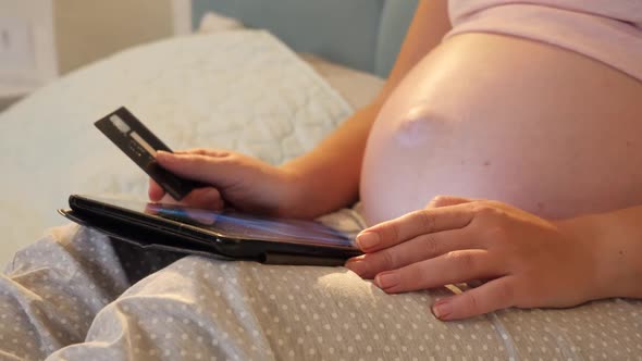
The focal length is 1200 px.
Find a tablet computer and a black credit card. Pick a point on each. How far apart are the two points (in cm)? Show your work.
Tablet computer: at (213, 232), depth ~ 73.7 cm
Black credit card: at (144, 150), depth ~ 91.9 cm
Offset in the image plane ~ 8.9 cm
Depth offset = 91.9 - 73.7 = 18.2 cm
Straight-line distance = sqrt(offset in the image plane**2 + depth offset**2) = sqrt(8.9**2 + 18.2**2) = 20.3 cm
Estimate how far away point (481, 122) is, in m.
0.875
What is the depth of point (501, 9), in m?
0.942
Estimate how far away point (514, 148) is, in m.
0.861
